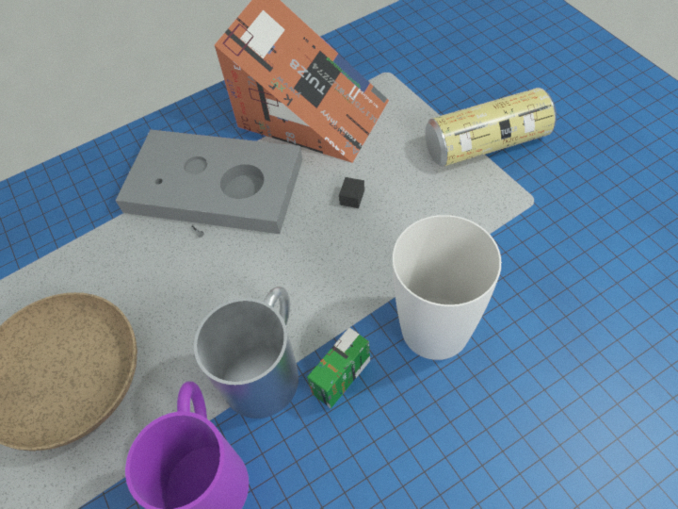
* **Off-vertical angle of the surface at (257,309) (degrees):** 0°
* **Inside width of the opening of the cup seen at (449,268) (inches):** 3.2 inches
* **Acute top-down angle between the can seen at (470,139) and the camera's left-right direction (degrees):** 18°
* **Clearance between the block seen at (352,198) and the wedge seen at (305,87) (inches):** 1.4 inches
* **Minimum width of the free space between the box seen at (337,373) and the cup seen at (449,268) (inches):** 1.3 inches
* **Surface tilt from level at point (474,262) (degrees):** 86°
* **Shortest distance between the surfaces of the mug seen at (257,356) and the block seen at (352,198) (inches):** 5.6 inches
